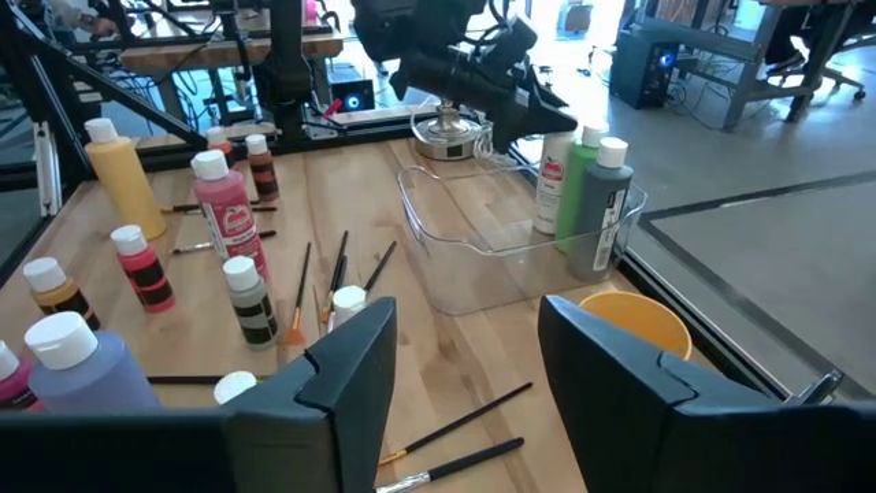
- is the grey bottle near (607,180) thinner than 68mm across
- Yes
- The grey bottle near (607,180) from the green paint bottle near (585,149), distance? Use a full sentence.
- The estimated distance from the green paint bottle near (585,149) to the grey bottle near (607,180) is 57mm.
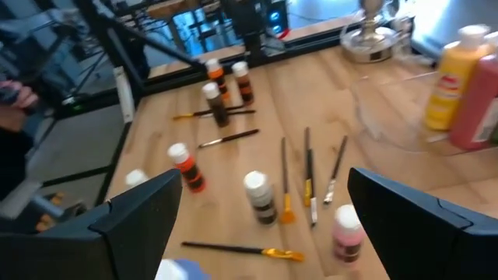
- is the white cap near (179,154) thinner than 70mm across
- Yes
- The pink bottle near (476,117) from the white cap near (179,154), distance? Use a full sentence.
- The estimated distance from the white cap near (179,154) to the pink bottle near (476,117) is 429mm.
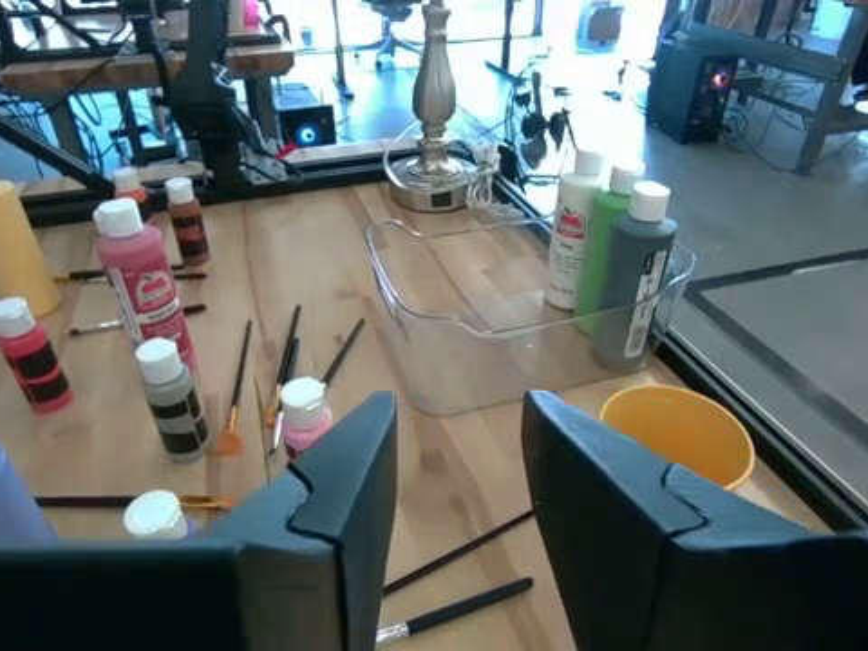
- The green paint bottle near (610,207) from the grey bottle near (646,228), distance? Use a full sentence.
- The estimated distance from the grey bottle near (646,228) to the green paint bottle near (610,207) is 46mm.
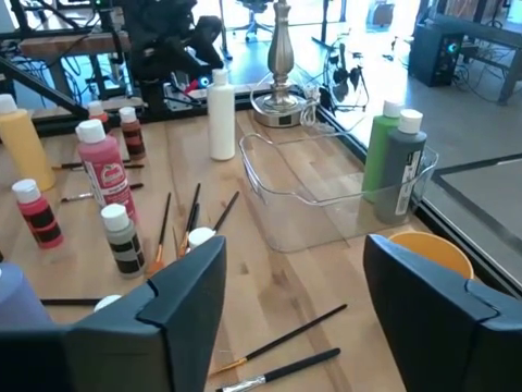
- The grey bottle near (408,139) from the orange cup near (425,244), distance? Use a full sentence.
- The estimated distance from the orange cup near (425,244) to the grey bottle near (408,139) is 155mm.
